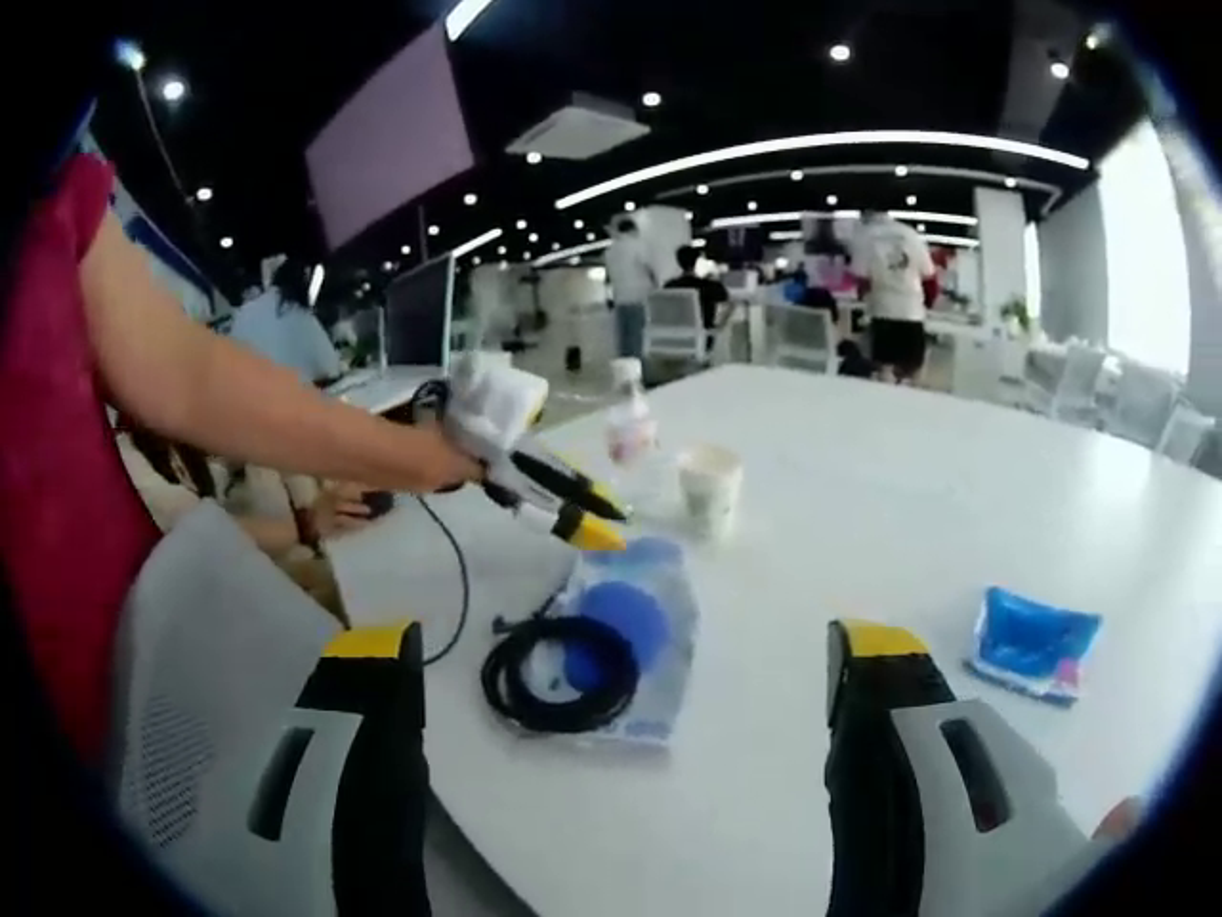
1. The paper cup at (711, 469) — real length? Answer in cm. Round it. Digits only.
10
